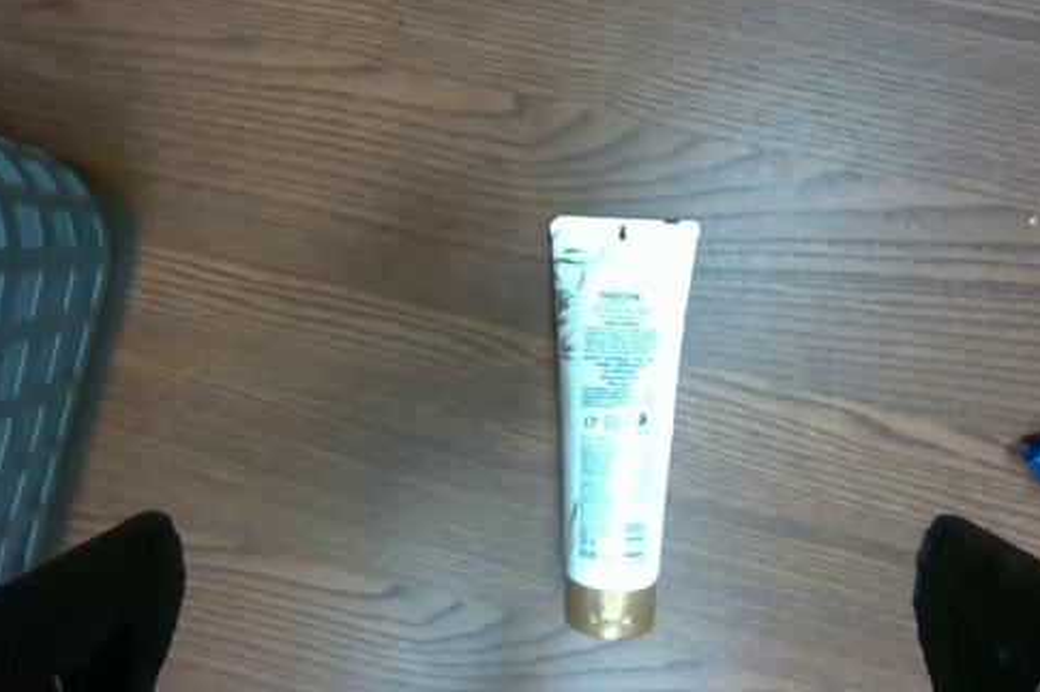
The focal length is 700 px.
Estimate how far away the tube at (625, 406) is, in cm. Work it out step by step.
Actual size ≈ 21.7 cm
Edges: (625, 219), (625, 637)
Apparent size = 637 - 219 = 418 px
Distance from the camera = focal length * actual size / apparent size = 700 * 21.7 / 418 = 36.3 cm
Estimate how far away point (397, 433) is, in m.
0.397
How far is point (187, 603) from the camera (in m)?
0.418
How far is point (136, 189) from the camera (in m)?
0.393
